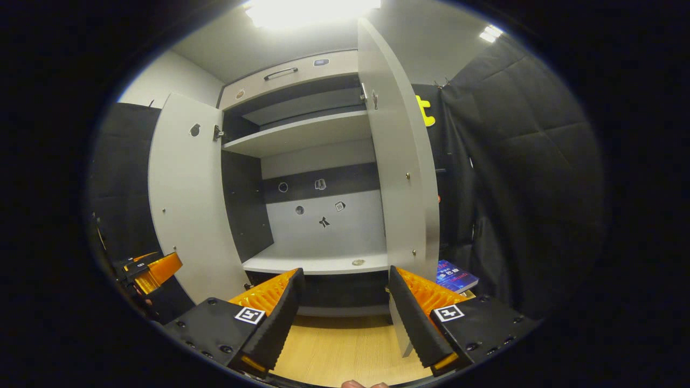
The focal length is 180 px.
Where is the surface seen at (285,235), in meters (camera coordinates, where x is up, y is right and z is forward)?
(-0.181, -0.258, 0.681)

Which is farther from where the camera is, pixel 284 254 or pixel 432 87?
pixel 432 87

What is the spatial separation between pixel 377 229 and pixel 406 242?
42.6cm

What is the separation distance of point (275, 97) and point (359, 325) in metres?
0.95

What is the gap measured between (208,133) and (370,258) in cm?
68.6

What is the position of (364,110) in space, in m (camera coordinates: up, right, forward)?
(0.233, 0.042, 0.360)

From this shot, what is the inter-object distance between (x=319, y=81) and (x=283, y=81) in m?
0.12

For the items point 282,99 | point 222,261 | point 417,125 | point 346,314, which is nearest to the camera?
point 417,125

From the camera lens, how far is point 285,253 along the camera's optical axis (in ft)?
2.06

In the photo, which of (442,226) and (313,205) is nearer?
(313,205)

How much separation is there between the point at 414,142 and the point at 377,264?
413 mm

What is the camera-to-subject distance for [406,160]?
18.0 centimetres

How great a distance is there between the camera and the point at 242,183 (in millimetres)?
554

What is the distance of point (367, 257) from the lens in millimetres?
506

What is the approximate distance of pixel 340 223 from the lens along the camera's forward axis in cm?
65.9

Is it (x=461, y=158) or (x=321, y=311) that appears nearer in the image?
(x=321, y=311)

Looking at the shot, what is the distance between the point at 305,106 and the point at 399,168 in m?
0.52

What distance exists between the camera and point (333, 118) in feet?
1.21

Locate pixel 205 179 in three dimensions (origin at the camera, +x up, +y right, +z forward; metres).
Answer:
(0.062, -0.418, 0.383)

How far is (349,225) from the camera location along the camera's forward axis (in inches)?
25.82

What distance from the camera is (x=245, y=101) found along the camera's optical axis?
1.323 ft

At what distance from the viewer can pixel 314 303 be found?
0.58 m

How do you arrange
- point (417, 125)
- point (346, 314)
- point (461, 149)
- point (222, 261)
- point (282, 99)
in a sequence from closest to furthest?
point (417, 125), point (222, 261), point (282, 99), point (346, 314), point (461, 149)
